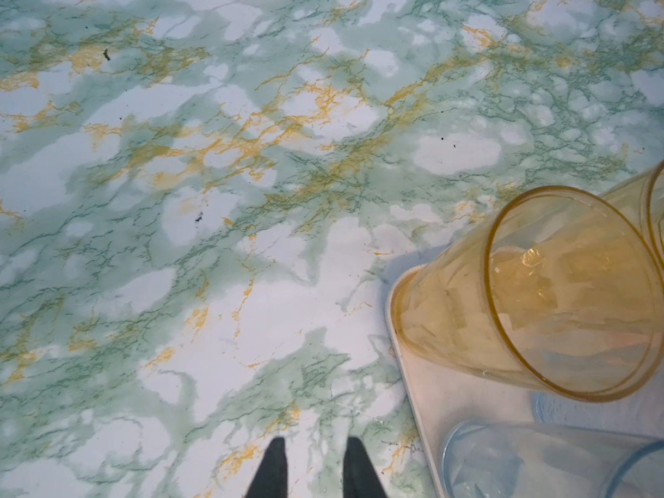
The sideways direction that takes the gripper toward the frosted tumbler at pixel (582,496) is right.
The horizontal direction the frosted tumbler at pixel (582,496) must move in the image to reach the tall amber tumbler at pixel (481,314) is left.
